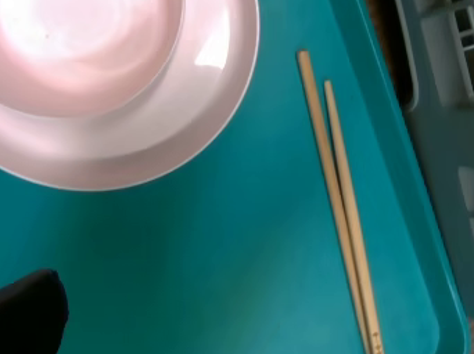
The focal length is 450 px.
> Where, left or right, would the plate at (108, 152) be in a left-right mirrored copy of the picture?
Right
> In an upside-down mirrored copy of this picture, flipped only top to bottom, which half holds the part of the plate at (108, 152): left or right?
Left
